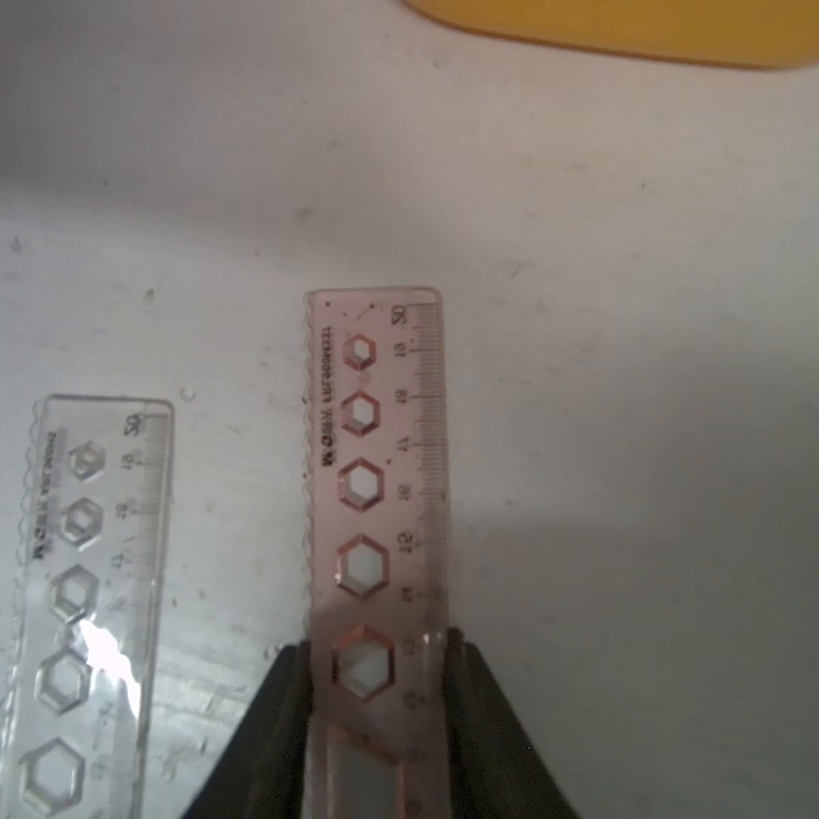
1. what's the forward distance to the pink stencil ruler at [375, 461] from the fingertips along the gripper's pointing direction
22 mm
2. Give the two-axis move, ignoring depth, that centers the gripper on the pink stencil ruler at [375, 461].
Options: right: 0 mm / up: 33 mm | right: 0 mm / down: 33 mm
right: 0 mm / up: 33 mm
